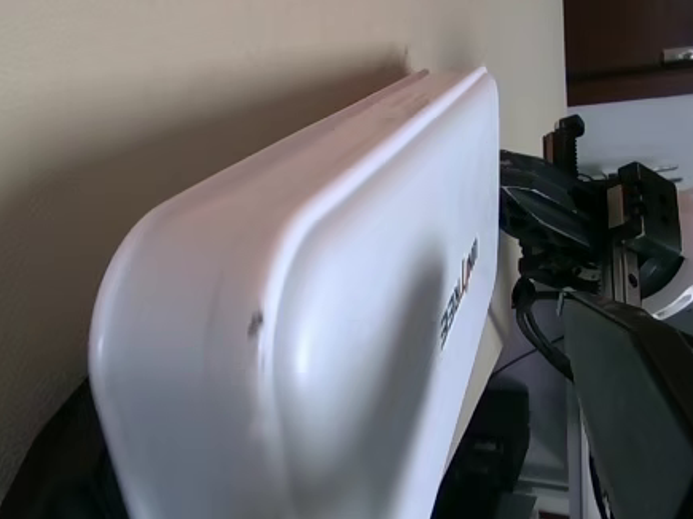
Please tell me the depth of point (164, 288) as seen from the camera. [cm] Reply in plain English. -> The range from the camera to point (164, 288) is 7.5 cm.
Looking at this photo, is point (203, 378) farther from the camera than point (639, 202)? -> no
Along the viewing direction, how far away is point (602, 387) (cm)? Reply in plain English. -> Point (602, 387) lies at roughly 10.1 cm from the camera.
